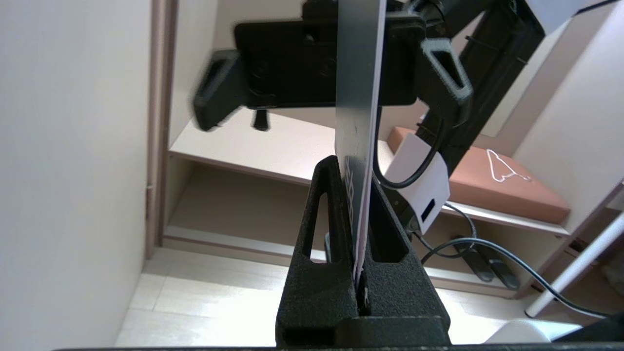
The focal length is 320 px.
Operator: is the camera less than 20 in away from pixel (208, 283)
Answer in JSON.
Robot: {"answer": false}
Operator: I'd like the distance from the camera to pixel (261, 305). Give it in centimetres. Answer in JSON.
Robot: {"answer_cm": 101.4}
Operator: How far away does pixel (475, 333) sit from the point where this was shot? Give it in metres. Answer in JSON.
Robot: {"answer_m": 1.177}
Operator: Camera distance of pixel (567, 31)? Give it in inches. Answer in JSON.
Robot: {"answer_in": 48.2}
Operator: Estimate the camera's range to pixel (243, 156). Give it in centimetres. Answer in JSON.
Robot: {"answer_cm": 99.6}
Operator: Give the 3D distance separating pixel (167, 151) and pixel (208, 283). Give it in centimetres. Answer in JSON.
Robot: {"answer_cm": 43.5}
